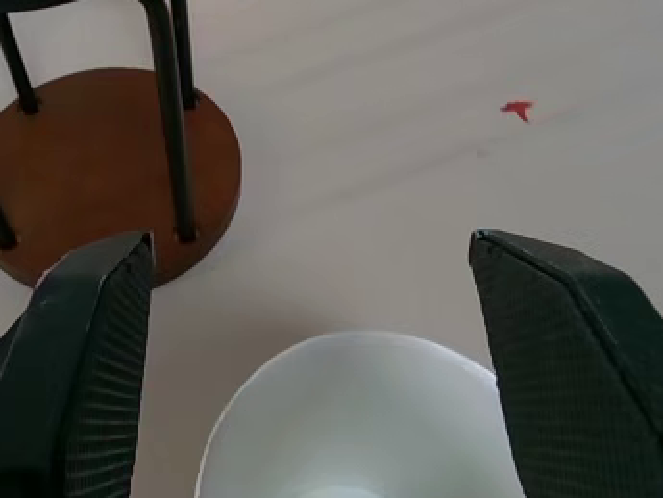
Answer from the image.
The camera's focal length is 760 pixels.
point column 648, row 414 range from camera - 6.7cm
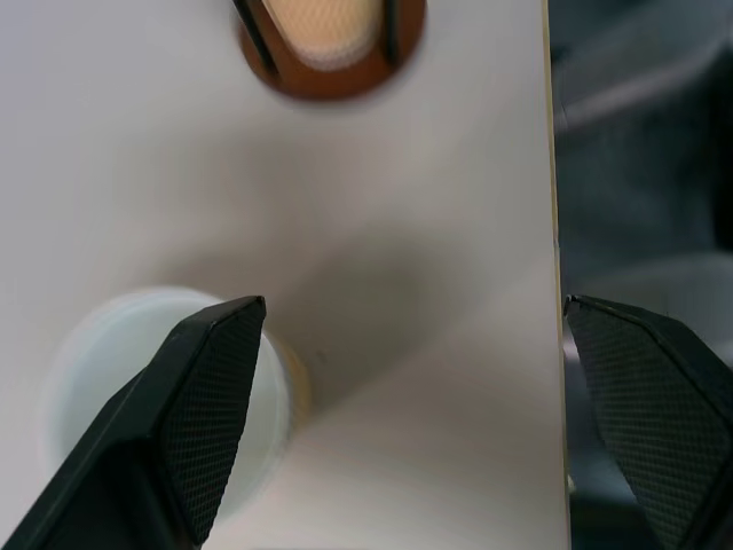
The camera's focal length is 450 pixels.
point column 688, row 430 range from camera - 6.5cm
